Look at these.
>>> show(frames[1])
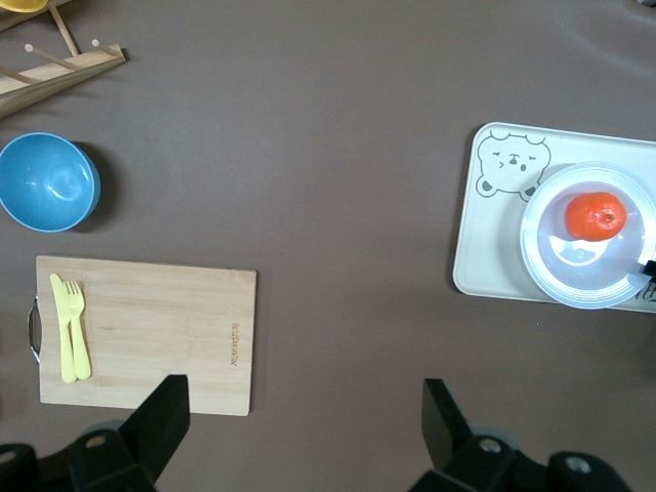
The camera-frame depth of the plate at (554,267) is 63.1 cm.
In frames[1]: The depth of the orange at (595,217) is 56.3 cm.
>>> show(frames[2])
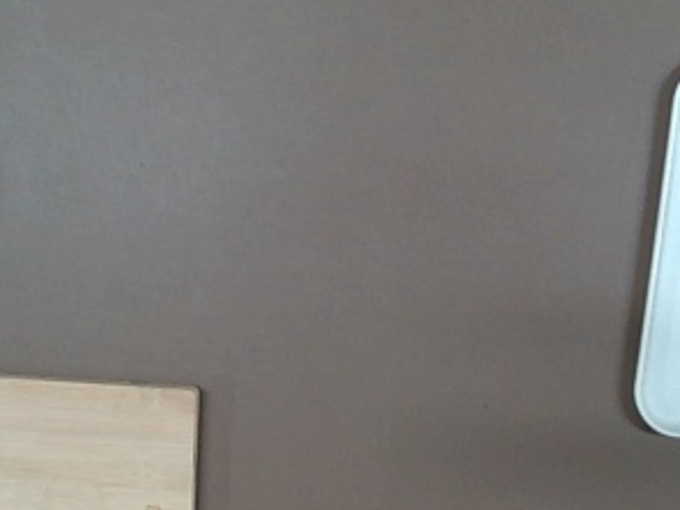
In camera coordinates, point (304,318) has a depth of 62.1 cm.
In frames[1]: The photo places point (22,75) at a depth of 51.6 cm.
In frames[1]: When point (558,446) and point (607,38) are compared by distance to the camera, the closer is point (607,38).
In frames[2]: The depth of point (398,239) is 61.9 cm.
